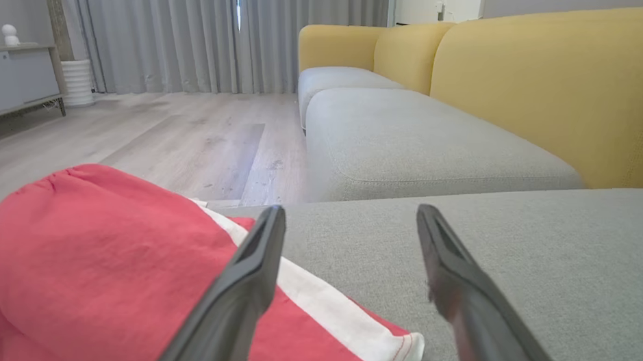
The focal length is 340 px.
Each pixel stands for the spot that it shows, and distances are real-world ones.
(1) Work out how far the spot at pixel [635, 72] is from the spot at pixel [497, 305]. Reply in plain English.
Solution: 32.5 inches or so.
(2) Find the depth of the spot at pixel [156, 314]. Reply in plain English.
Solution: Depth: 7.6 inches.
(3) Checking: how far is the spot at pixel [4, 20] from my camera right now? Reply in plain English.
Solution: That's 95.6 inches.
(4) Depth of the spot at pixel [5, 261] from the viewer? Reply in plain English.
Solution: 6.9 inches.
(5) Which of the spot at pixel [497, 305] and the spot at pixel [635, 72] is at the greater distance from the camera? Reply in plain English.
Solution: the spot at pixel [635, 72]
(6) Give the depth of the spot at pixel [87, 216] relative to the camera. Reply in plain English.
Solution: 8.4 inches or so.
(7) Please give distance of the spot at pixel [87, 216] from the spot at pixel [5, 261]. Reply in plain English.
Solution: About 1.8 inches.
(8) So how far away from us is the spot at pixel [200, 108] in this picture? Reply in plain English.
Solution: 112.4 inches or so.
